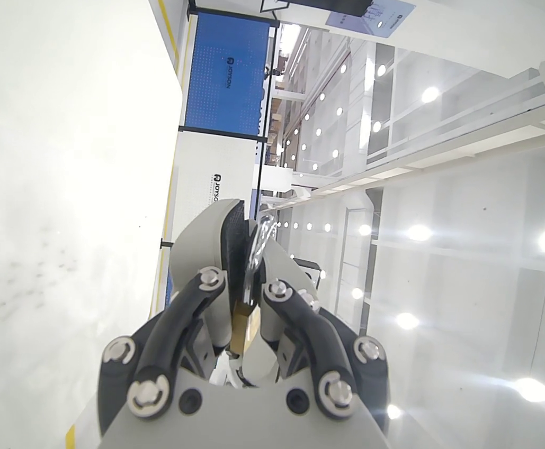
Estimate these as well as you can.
- distance the spot at pixel (383, 173) and the brass padlock at (244, 325)
Roughly is fine. Tell me briefly.
- Roughly 5.1 m.
- Check whether the distance from the camera to the spot at pixel (327, 367) is below 0.03 m.
- no
- How distant is the spot at pixel (188, 52) from the spot at pixel (410, 329)? Roughly is fine. Tell me briefly.
- Around 5.4 m, point to point.
- what depth is the brass padlock at (244, 325) at
Roughly is fine. Tell me briefly.
- Looks like 0.1 m.
